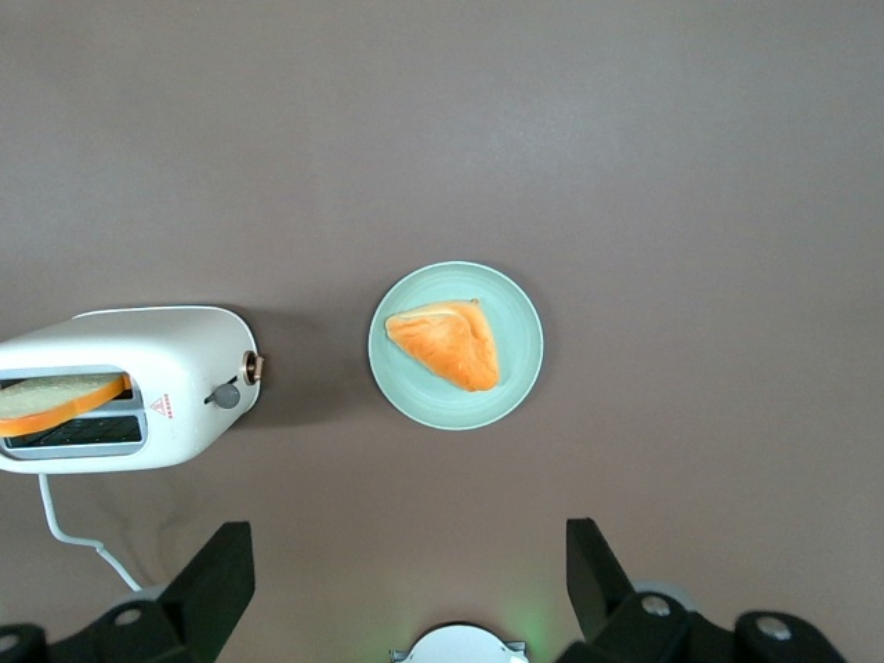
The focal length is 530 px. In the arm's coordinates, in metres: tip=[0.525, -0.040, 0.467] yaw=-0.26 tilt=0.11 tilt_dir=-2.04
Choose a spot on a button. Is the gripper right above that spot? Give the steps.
Button: at (228, 397)
Going straight down, the gripper lands at: (449, 284)
Gap right in the image ≈ -0.207 m
Gap up in the image ≈ -0.082 m
Image right, in the arm's axes = (cos(yaw), sin(yaw)) = (cos(-0.26), sin(-0.26)) = (0.966, -0.257)
Image up, in the arm's axes = (-sin(yaw), cos(yaw)) = (0.257, 0.966)
Move = gap right · image right + gap up · image up = -0.207 · (0.966, -0.257) + (-0.082) · (0.257, 0.966) = (-0.221, -0.026) m
New position = tip + move = (0.525, -0.040) + (-0.221, -0.026) = (0.304, -0.066) m
Length of the move = √((-0.221)² + (-0.026)²) = 0.223 m
Lined up (within 0.02 m)? 0.223 ≥ 0.02, so no
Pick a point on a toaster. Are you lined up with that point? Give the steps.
Toaster: at (152, 373)
Going straight down, the gripper lands at: (449, 284)
Gap right in the image ≈ -0.263 m
Gap up in the image ≈ -0.051 m
Image right, in the arm's axes = (cos(yaw), sin(yaw)) = (cos(-0.26), sin(-0.26)) = (0.966, -0.257)
Image up, in the arm's axes = (-sin(yaw), cos(yaw)) = (0.257, 0.966)
Move = gap right · image right + gap up · image up = -0.263 · (0.966, -0.257) + (-0.051) · (0.257, 0.966) = (-0.267, 0.018) m
New position = tip + move = (0.525, -0.040) + (-0.267, 0.018) = (0.258, -0.022) m
Length of the move = √((-0.267)² + 0.018²) = 0.268 m
Lined up (within 0.02 m)? 0.268 ≥ 0.02, so no
